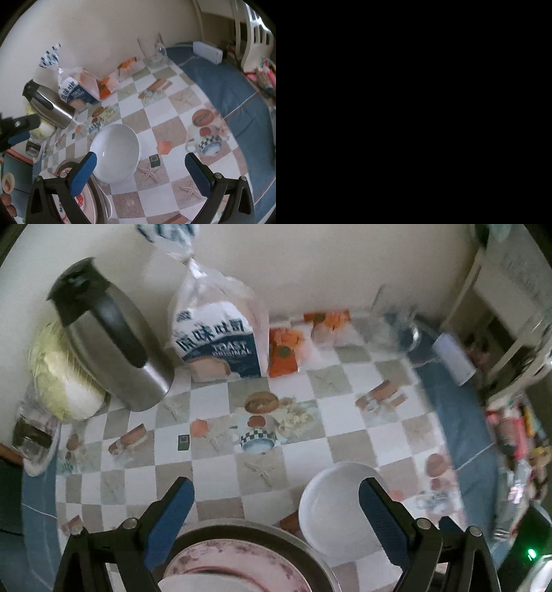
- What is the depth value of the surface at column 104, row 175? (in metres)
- I'd estimate 0.177 metres.
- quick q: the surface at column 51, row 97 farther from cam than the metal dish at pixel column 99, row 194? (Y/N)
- Y
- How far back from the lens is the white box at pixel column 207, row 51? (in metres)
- Close to 0.244 metres.
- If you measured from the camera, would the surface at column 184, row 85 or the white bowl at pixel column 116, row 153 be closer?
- Should be the white bowl at pixel column 116, row 153.
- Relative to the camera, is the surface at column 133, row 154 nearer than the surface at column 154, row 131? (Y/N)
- Y
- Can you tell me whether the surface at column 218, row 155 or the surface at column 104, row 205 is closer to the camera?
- The surface at column 104, row 205 is closer.
